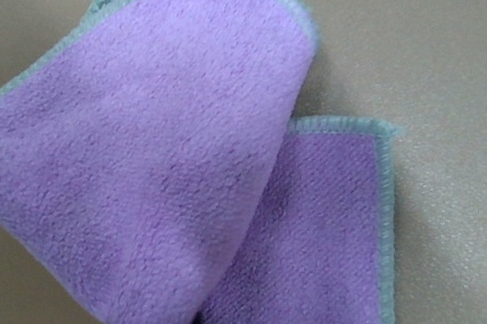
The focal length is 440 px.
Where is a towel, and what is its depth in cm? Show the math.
Position in the image: (142, 159)
Opposite edges: (89, 310), (363, 120)
Size in the image = √((363 − 89)² + (310 − 120)²) = 333 px
Real size ≈ 10.8 cm
Distance from the camera = focal length × real size ÷ size in the image = 440 × 10.8 ÷ 333 = 14.3 cm
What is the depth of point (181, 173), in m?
0.130
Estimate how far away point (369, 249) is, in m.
0.143
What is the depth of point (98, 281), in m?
0.128
